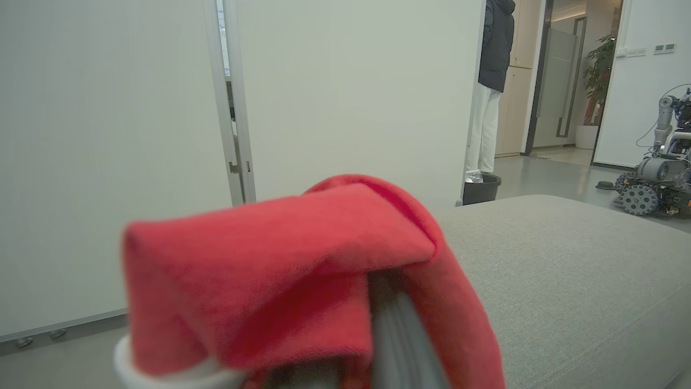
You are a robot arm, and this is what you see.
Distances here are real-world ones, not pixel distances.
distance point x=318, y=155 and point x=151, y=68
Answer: Approx. 21.1 inches.
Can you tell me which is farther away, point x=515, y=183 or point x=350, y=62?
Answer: Point x=515, y=183.
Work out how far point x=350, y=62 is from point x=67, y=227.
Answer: Approx. 38.6 inches.
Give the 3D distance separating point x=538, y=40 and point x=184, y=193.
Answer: Approx. 173.1 inches.
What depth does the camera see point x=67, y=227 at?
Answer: Approx. 27.7 inches.
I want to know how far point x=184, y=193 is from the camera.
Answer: Approx. 31.7 inches.
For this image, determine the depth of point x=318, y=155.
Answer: Approx. 37.4 inches.
